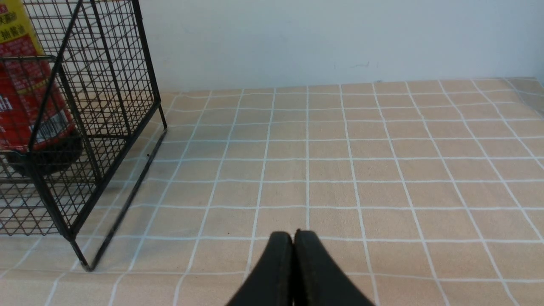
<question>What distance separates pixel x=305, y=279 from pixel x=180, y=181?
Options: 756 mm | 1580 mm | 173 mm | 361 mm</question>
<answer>361 mm</answer>
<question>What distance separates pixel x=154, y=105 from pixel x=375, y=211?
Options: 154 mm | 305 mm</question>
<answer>305 mm</answer>
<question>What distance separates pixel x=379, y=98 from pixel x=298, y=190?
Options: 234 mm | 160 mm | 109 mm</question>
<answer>234 mm</answer>
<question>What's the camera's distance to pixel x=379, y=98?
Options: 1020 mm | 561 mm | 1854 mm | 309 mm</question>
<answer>561 mm</answer>
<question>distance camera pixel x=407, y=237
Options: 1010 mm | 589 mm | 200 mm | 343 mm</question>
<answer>343 mm</answer>
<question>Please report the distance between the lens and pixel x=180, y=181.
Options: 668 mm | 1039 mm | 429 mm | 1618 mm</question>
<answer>429 mm</answer>
